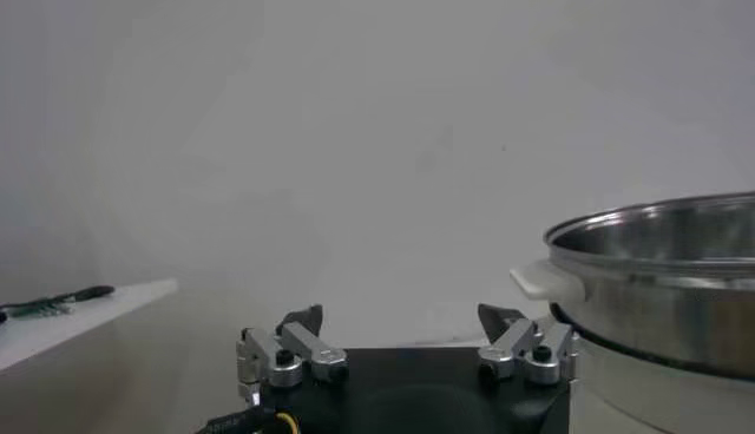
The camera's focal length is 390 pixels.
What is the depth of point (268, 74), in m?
0.68
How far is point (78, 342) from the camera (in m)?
0.76
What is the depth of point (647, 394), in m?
0.28
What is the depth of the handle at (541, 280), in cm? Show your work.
True size ≈ 5.8 cm
Edges: (514, 280), (580, 280)
Size in pixels = 580 - 514 = 66 px
Depth = focal length × true size / size in pixels = 390 × 5.8 / 66 = 34.3 cm
